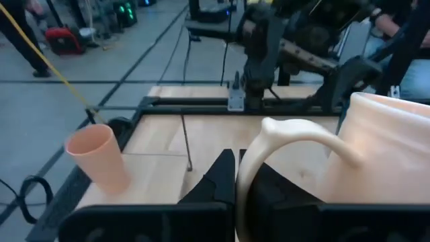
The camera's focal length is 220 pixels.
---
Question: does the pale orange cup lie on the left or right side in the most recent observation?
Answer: Left.

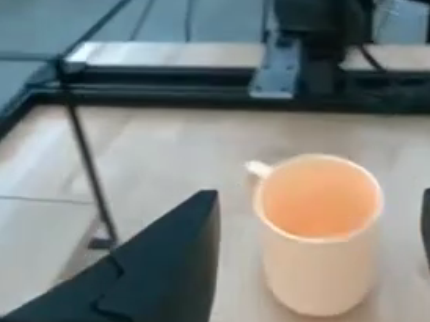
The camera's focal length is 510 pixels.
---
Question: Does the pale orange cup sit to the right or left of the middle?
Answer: Right.

